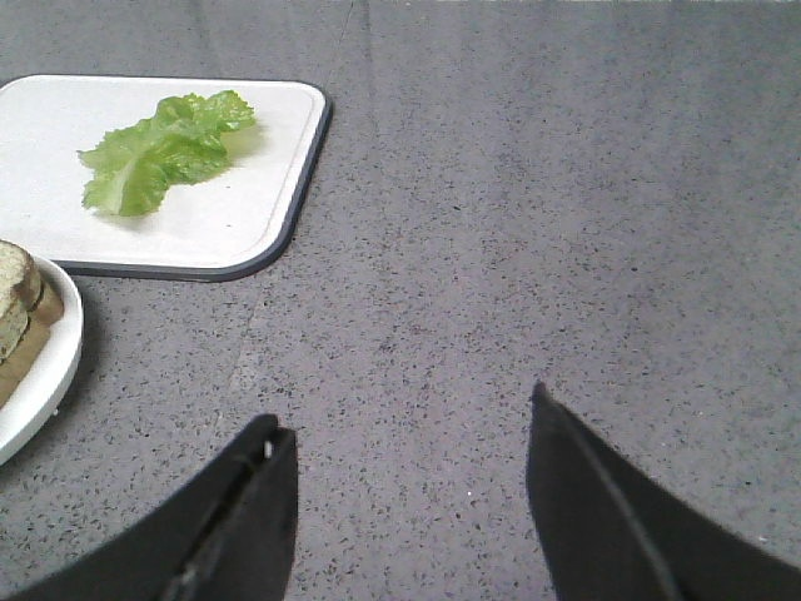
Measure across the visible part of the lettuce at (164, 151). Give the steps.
Physical size ~ 14.1 cm
Edges: (82, 199), (246, 104)
Apparent size = sqrt((246 - 82)**2 + (199 - 104)**2) = 190 px
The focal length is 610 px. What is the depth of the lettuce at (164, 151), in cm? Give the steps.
Depth = focal length * physical size / apparent size = 610 * 14.1 / 190 = 45.3 cm
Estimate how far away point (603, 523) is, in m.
0.078
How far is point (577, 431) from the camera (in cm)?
9.9
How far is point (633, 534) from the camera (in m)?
0.072
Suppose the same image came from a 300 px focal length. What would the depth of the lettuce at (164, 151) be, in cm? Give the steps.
Depth = focal length * physical size / apparent size = 300 * 14.1 / 190 = 22.3 cm
